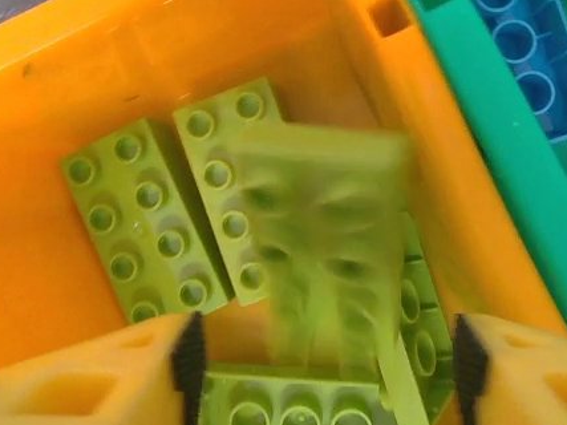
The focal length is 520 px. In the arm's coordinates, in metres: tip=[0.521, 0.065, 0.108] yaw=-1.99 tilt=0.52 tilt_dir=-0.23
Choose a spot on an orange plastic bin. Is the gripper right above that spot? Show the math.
Orange plastic bin: pixel (124, 15)
Going straight down, the gripper lands at: (344, 293)
Gap right in the image ~ -0.043 m
Gap up in the image ~ 0.063 m
Image right, in the arm's axes = (cos(yaw), sin(yaw)) = (cos(-1.99), sin(-1.99)) = (-0.407, -0.913)
Image up, in the arm's axes = (-sin(yaw), cos(yaw)) = (0.913, -0.407)
Move = gap right * image right + gap up * image up = -0.043 * (-0.407, -0.913) + 0.063 * (0.913, -0.407) = (0.075, 0.014) m
Target = tip + move = (0.521, 0.065) + (0.075, 0.014) = (0.596, 0.079) m
Length of the move = sqrt(0.075**2 + 0.014**2) = 0.076 m
Lined up (within 0.02 m)? 0.076 >= 0.02, so no
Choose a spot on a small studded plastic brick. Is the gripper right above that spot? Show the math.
Small studded plastic brick: pixel (323, 227)
Going straight down, the gripper lands at: (344, 293)
Gap right in the image ~ -0.003 m
Gap up in the image ~ 0.017 m
Image right, in the arm's axes = (cos(yaw), sin(yaw)) = (cos(-1.99), sin(-1.99)) = (-0.407, -0.913)
Image up, in the arm's axes = (-sin(yaw), cos(yaw)) = (0.913, -0.407)
Move = gap right * image right + gap up * image up = -0.003 * (-0.407, -0.913) + 0.017 * (0.913, -0.407) = (0.017, -0.004) m
Target = tip + move = (0.521, 0.065) + (0.017, -0.004) = (0.538, 0.061) m
Length of the move = sqrt(0.017**2 + (-0.004)**2) = 0.017 m
Lined up (within 0.02 m)? 0.017 < 0.02, so yes
